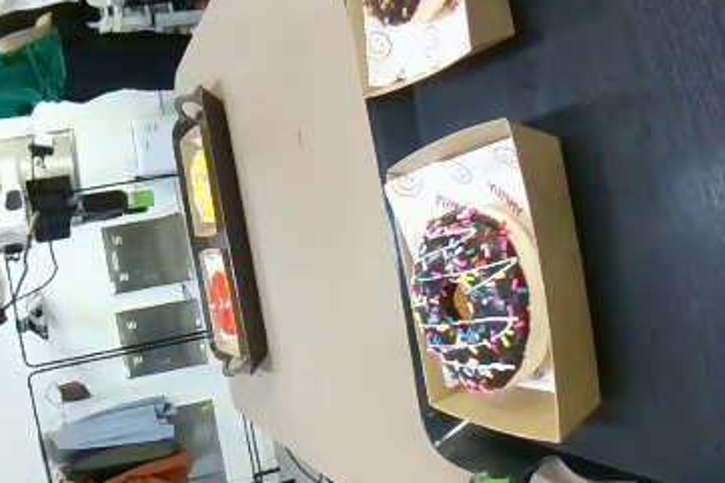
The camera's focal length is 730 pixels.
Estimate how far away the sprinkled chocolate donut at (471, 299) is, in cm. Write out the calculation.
Real span ≈ 9.0 cm
Edge pixels: (471, 211), (471, 389)
Apparent span = 389 − 211 = 178 px
Distance from the camera = focal length × real span / apparent span = 730 × 9.0 / 178 = 36.9 cm
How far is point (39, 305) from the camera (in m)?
4.48
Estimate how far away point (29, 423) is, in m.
4.43
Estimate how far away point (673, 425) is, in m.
0.27
